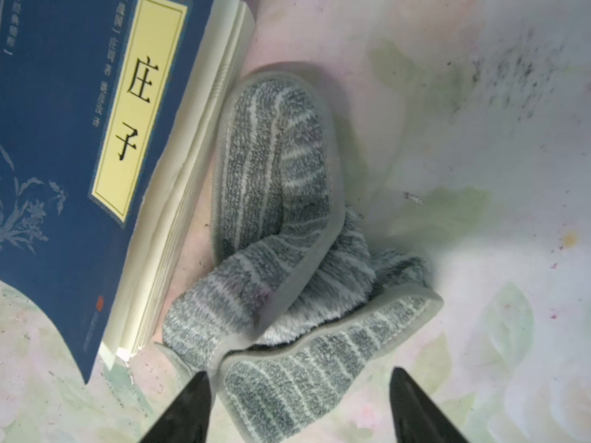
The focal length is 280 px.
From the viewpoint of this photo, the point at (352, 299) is 129 millimeters away.
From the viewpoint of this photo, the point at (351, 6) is 135 millimeters away.
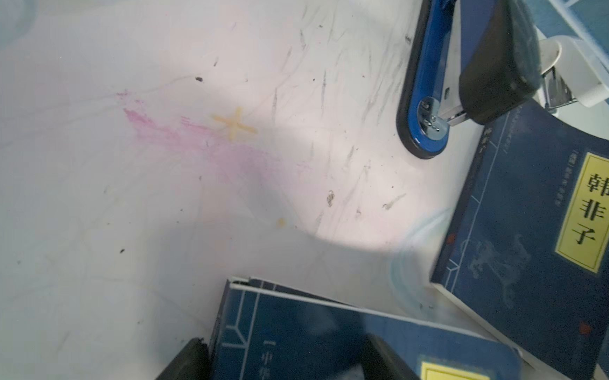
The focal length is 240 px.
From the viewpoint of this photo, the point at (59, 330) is 80 millimeters away.
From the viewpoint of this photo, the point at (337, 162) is 147 millimeters away.
